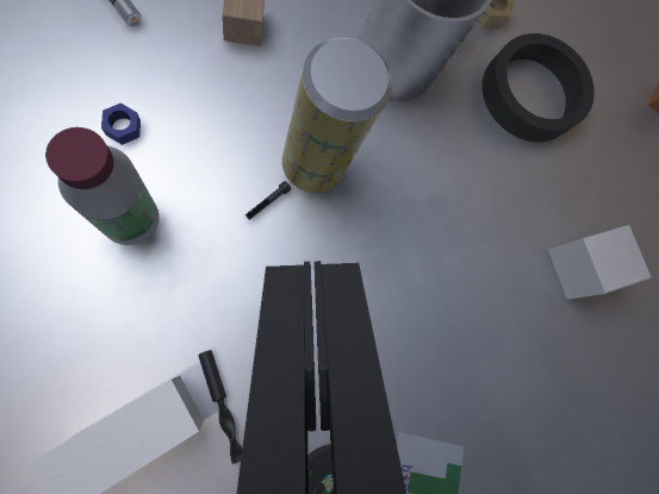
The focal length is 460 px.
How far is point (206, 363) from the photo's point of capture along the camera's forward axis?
0.331 meters

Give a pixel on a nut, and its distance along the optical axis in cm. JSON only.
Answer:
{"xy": [116, 116], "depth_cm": 36.0}

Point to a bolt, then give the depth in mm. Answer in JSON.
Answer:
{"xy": [269, 199], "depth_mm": 369}

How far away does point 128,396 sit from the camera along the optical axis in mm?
326

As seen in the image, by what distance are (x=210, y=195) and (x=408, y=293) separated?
0.587 ft

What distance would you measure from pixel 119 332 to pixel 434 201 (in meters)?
0.273

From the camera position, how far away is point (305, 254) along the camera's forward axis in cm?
37.3

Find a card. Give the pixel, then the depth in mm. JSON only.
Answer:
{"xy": [430, 479], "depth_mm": 354}

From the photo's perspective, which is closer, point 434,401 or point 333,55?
point 333,55

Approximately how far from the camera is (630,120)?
1.524 feet

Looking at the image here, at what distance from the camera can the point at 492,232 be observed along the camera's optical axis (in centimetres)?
40.9

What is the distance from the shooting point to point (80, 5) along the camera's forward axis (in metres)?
0.380

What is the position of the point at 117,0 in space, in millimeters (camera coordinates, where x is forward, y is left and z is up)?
(373, 174, 202)

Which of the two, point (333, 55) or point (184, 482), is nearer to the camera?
point (333, 55)

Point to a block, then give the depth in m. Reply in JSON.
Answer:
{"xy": [116, 446], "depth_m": 0.277}

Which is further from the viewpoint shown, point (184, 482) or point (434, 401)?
point (434, 401)

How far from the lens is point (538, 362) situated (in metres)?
0.392

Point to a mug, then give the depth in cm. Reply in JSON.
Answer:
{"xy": [417, 30], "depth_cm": 33.0}

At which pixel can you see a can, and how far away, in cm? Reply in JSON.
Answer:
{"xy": [334, 111], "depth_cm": 25.7}

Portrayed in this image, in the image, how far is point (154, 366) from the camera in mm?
333

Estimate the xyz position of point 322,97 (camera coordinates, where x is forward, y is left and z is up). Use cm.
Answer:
(25.5, 0.4, 8.3)

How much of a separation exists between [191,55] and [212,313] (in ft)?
0.721

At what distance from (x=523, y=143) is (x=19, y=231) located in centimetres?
42.9
